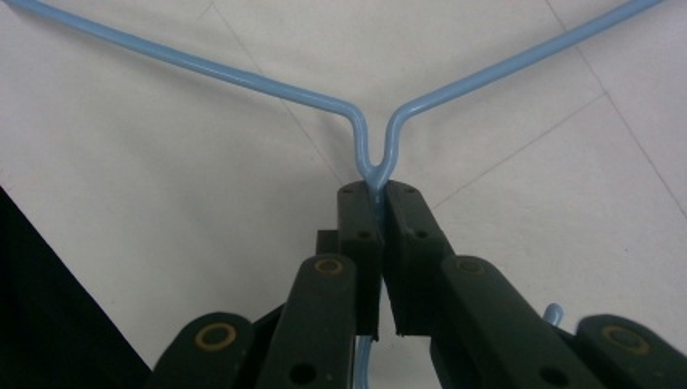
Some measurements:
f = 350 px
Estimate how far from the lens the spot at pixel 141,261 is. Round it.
~5 in

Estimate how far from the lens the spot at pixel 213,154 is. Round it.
~5 in

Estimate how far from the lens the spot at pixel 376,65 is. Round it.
~5 in

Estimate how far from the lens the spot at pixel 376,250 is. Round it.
~3 in

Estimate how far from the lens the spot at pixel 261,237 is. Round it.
~5 in

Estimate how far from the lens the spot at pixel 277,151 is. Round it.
~5 in

